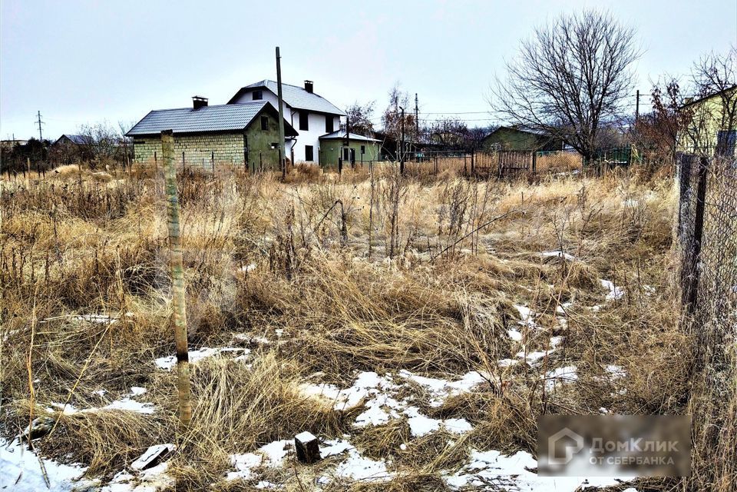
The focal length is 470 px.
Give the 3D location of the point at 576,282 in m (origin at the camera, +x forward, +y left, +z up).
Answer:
(4.34, -1.91, -0.34)

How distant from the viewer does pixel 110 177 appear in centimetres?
1202

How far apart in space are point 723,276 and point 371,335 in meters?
1.95

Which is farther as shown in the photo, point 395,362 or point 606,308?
point 606,308

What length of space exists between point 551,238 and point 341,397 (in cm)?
420

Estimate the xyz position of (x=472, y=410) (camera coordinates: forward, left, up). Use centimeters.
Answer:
(241, -53, -84)

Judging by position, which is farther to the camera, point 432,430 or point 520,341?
point 520,341

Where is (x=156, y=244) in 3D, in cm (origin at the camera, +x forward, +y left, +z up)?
(465, 210, 2)

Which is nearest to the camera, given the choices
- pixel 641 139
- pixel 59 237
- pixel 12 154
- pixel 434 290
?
pixel 434 290

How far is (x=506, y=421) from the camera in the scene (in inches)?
88.4

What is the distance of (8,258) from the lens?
4.17 metres

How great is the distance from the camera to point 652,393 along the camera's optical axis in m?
2.34

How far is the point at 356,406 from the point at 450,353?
2.59ft

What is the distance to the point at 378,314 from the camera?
11.3 feet

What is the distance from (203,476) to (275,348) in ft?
3.76

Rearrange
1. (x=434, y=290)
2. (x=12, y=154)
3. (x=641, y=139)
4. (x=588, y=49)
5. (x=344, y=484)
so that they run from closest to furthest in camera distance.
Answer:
(x=344, y=484) < (x=434, y=290) < (x=641, y=139) < (x=588, y=49) < (x=12, y=154)

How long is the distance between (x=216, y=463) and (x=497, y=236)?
16.1 feet

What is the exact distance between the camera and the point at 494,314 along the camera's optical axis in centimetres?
350

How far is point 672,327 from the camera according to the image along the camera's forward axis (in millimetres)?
2746

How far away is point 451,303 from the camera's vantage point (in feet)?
11.6

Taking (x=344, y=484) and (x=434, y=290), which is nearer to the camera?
(x=344, y=484)

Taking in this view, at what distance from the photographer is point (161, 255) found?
4.46m

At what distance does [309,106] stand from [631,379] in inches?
1325
